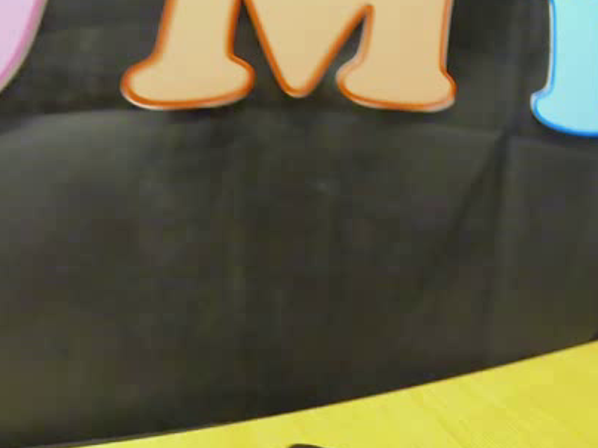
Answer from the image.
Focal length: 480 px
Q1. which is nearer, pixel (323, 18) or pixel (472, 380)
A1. Pixel (323, 18)

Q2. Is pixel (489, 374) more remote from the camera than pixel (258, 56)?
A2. Yes

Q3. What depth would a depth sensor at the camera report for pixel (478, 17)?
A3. 43.6 cm

